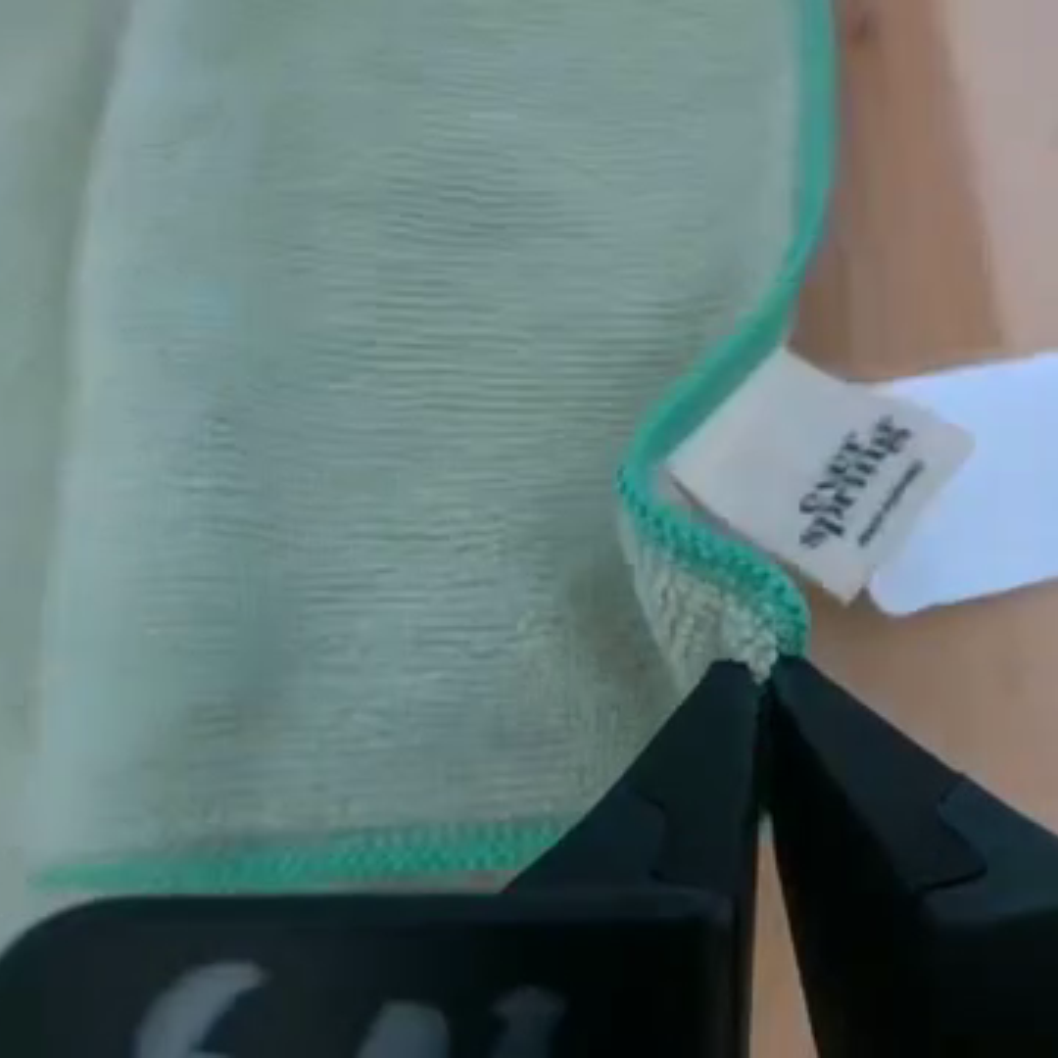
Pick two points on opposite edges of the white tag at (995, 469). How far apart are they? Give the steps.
Actual span ≈ 3.6 cm
Edge pixels: (972, 369), (1022, 587)
Span in the image = √((1022 − 972)² + (587 − 369)²) = 224 px
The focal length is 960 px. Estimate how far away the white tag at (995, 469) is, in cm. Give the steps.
Depth = focal length × actual span / span in the image = 960 × 3.6 / 224 = 15.4 cm
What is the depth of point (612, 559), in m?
0.147
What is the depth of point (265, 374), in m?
0.153
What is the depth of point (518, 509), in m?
0.149
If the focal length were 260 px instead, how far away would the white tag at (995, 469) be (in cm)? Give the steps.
Depth = focal length × actual span / span in the image = 260 × 3.6 / 224 = 4.2 cm
